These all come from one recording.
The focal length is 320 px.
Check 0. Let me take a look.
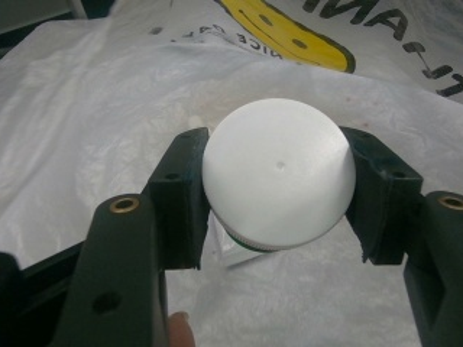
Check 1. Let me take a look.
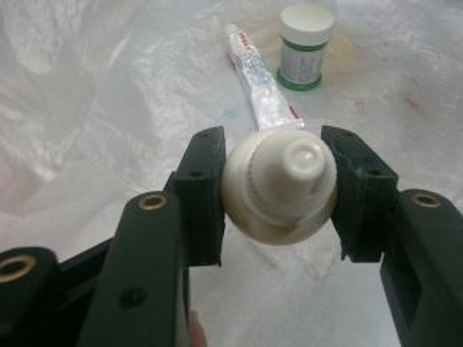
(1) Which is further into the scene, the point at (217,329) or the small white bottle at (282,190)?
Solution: point at (217,329)
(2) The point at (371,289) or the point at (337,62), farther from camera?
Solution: point at (337,62)
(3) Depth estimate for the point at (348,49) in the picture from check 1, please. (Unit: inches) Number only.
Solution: 11.5
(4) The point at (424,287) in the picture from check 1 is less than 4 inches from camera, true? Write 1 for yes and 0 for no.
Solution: 1
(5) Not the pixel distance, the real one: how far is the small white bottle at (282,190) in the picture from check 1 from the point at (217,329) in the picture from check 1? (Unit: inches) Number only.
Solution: 4.3
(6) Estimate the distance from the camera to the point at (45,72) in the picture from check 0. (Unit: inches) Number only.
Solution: 13.5
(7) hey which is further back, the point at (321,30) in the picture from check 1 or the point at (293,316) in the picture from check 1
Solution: point at (321,30) in the picture from check 1
